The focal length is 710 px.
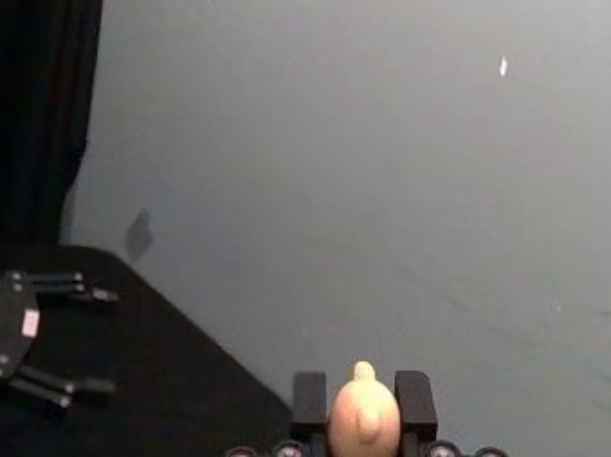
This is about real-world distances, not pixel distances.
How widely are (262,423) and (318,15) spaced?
38.2 centimetres

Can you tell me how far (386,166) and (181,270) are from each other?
0.35 meters

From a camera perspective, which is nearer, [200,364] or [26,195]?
[200,364]

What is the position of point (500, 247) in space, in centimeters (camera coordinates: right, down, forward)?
(14.4, 1.3, 52.1)

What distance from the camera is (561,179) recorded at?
1.583ft

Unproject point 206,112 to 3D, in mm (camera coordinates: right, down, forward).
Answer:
(-113, -135, 812)

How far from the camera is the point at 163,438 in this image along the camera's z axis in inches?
23.70

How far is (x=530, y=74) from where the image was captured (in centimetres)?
49.7

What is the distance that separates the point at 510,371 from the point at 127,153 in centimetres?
62.3

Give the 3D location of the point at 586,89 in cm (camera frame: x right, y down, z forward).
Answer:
(19.0, -9.4, 46.6)

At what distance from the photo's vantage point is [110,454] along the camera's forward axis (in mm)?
568

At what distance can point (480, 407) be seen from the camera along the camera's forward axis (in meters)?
0.54

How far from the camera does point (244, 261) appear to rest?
2.497ft

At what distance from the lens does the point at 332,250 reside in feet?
2.15

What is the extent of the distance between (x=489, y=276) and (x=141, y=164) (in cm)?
54.5

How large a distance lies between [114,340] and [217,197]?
18.7 centimetres

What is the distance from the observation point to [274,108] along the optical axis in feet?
2.35

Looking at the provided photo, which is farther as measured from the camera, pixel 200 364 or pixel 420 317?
pixel 200 364

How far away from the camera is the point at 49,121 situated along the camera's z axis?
1.02 metres

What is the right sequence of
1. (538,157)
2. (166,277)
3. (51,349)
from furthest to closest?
(166,277), (51,349), (538,157)

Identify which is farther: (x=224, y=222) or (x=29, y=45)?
(x=29, y=45)

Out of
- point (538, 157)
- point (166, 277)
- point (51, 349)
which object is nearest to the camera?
point (538, 157)

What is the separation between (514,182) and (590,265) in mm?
80
